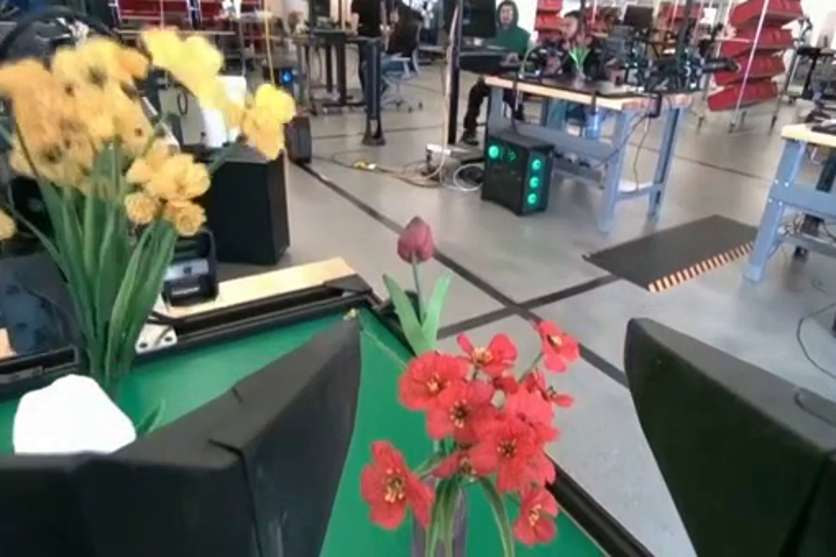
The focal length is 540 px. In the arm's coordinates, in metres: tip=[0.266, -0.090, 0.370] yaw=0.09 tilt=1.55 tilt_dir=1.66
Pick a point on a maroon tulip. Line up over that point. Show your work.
Maroon tulip: pixel (416, 240)
Where the gripper would land: below the image
Offset right in the image ≈ -0.025 m
Offset up in the image ≈ 0.382 m
Image right, in the arm's axes = (cos(yaw), sin(yaw)) = (cos(0.09), sin(0.09)) = (0.996, 0.090)
Image up, in the arm's axes = (-sin(yaw), cos(yaw)) = (-0.090, 0.996)
Move = offset right · image right + offset up · image up = -0.025 · (0.996, 0.090) + 0.382 · (-0.090, 0.996) = (-0.059, 0.378) m
Goal = tip + move = (0.266, -0.090) + (-0.059, 0.378) = (0.207, 0.288) m
Length of the move = √((-0.059)² + 0.378²) = 0.383 m
Lined up before the move (within 0.02 m)? 0.383 ≥ 0.02, so no
